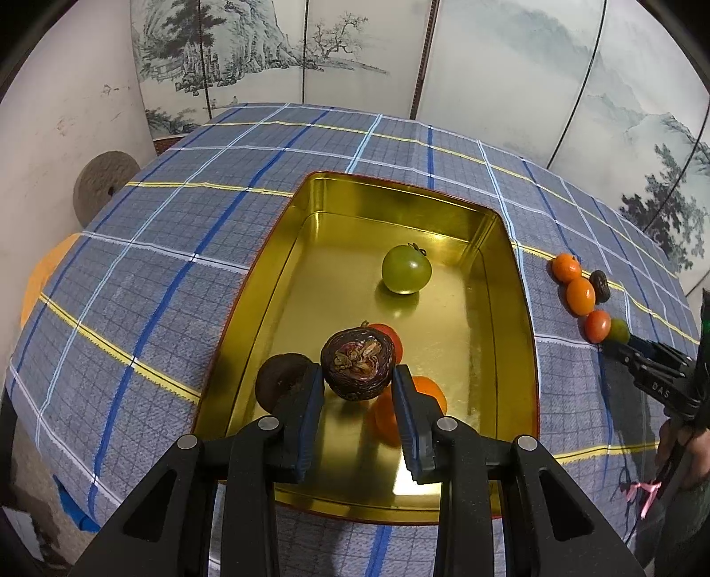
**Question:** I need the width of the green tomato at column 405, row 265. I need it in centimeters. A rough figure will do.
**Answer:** about 4 cm

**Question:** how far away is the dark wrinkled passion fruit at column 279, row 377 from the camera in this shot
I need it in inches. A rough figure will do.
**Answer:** about 5 in

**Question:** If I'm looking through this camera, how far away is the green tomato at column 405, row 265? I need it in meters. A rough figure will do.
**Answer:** about 0.19 m

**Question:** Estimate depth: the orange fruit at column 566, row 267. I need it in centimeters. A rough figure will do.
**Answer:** about 23 cm

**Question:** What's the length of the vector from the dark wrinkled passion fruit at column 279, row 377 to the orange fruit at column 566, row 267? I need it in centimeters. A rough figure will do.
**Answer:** about 29 cm

